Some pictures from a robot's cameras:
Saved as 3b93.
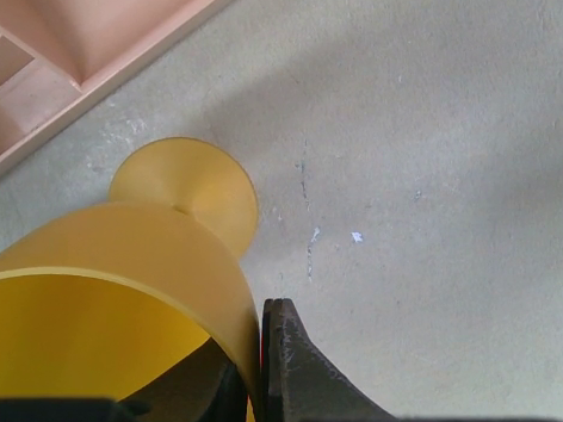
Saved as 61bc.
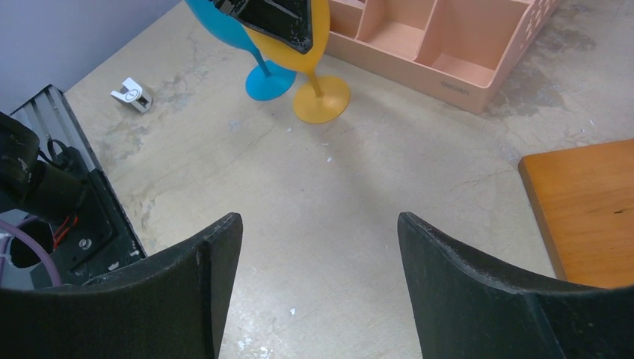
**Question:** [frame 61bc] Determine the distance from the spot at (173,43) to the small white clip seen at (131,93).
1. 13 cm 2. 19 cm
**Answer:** 1.

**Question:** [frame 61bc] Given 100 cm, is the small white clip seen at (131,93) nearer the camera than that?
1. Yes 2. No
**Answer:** 1.

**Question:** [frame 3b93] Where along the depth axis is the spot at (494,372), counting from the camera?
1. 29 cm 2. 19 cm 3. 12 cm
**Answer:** 1.

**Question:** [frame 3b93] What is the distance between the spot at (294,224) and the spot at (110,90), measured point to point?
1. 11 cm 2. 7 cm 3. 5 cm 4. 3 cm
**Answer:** 1.

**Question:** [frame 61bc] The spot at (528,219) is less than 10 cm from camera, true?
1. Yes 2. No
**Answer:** 2.

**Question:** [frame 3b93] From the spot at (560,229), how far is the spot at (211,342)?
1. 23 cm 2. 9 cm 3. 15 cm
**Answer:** 1.

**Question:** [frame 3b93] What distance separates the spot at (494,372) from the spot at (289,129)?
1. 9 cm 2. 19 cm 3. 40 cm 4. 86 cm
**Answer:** 2.

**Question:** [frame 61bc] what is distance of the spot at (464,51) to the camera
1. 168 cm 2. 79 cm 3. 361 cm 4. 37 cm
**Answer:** 4.

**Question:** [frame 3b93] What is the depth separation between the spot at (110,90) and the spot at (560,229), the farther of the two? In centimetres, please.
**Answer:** 4 cm

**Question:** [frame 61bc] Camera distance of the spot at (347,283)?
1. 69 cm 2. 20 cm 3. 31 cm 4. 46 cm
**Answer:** 3.

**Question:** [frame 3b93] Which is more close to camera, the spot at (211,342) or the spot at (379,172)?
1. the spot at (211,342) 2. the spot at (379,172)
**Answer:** 1.

